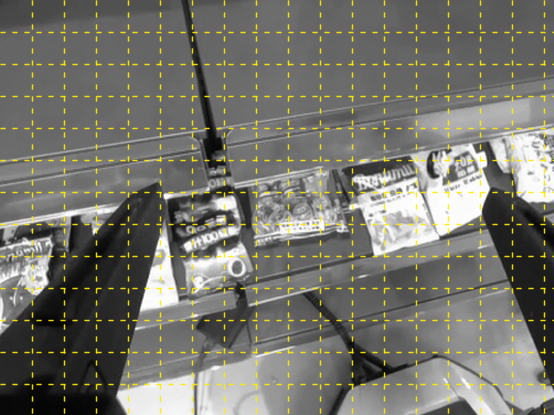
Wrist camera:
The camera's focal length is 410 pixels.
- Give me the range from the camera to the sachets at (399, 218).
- The depth is 716 mm.
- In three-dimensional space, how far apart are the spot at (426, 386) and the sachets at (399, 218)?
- 459 mm
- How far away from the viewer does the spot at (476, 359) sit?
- About 1133 mm from the camera.
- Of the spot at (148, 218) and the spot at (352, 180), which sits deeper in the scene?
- Farther: the spot at (352, 180)
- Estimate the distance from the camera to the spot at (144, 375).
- Somewhere near 967 mm.
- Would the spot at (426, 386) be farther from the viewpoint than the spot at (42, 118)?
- Yes.
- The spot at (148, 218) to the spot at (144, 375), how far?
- ~977 mm
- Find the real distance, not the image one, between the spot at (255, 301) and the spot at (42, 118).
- Around 483 mm.
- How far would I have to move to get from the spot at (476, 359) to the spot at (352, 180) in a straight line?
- My estimate is 764 mm.
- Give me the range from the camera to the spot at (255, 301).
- Somewhere near 719 mm.
